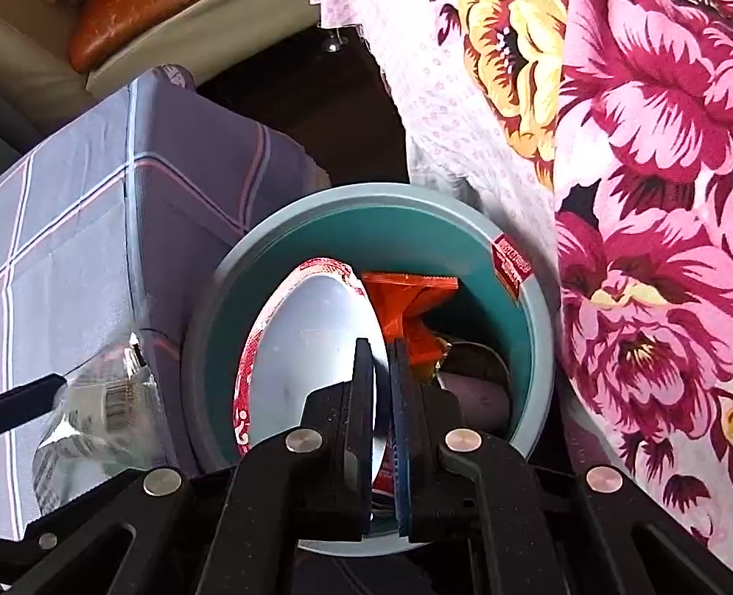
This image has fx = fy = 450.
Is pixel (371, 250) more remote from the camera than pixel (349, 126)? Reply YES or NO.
NO.
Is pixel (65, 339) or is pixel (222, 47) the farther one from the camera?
pixel (222, 47)
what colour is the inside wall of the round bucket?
It's teal green.
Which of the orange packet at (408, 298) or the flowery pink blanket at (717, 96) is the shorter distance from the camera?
flowery pink blanket
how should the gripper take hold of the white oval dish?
gently, by its rim
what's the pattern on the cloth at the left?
It has crossing pale and reddish stripes, like a wide check.
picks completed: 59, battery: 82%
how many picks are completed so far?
59 picks
